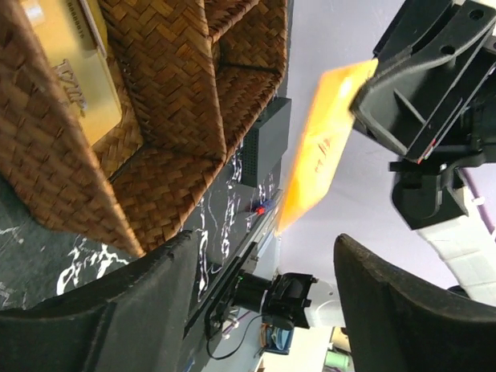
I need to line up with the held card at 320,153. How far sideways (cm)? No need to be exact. right 3 centimetres
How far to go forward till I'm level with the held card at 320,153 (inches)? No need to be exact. around 2 inches
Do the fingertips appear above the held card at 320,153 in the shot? no
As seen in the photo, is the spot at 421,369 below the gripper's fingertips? yes
